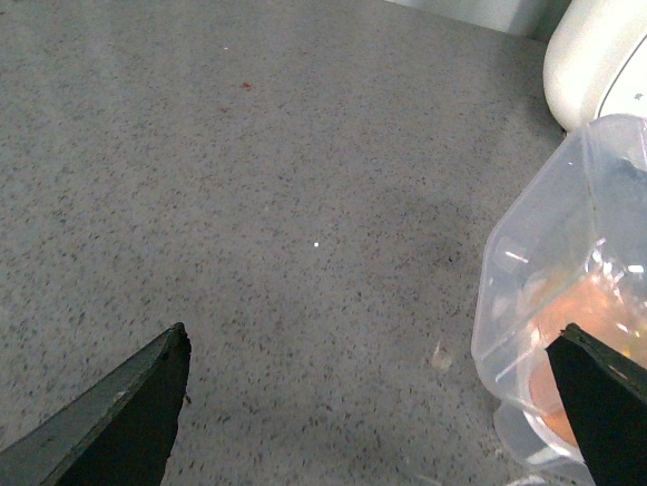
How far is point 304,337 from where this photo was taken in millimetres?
234

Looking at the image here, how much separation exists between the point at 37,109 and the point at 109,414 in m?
0.347

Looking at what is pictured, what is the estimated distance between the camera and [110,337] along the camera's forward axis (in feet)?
0.723

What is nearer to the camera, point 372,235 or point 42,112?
point 372,235

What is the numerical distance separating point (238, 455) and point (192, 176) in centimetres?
18.8

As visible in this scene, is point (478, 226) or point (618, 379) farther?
point (478, 226)

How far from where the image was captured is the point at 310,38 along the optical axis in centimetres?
48.2

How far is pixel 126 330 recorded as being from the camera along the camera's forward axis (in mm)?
224

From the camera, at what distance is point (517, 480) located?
0.197 m

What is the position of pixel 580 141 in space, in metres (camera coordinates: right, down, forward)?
(0.093, -0.037, 0.158)

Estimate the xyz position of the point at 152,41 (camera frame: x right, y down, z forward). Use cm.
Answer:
(-16.5, -19.4, 43.0)

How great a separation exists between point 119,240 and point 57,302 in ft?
0.161

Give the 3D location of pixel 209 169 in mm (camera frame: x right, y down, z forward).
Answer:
(-80, -51, 315)

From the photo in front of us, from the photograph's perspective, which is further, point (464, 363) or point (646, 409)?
point (464, 363)

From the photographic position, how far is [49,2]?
0.454 metres

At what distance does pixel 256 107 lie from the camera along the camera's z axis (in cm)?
37.7

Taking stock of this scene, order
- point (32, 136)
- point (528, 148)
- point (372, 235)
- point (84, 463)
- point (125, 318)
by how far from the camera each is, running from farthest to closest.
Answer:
point (528, 148) > point (32, 136) > point (372, 235) > point (125, 318) > point (84, 463)

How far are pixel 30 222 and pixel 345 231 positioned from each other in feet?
0.622

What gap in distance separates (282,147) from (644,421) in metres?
0.301

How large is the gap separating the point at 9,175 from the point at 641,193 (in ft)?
1.105

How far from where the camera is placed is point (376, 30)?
519 mm

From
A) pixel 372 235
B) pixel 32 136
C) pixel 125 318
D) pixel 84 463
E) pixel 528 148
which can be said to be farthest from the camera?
pixel 528 148

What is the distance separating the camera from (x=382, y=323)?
0.803ft
